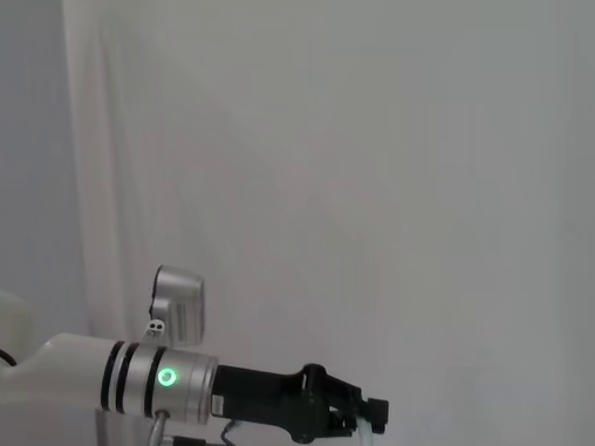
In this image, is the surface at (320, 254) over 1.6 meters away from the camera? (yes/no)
no

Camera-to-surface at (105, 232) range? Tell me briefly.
That's 1.677 meters.

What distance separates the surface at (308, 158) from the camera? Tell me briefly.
Approximately 0.938 meters.

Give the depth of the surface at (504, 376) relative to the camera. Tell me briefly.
The depth is 0.672 meters.

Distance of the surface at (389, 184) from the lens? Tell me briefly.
Around 0.798 meters.

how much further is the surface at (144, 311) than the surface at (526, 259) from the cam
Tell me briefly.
I'd say 0.863 meters.

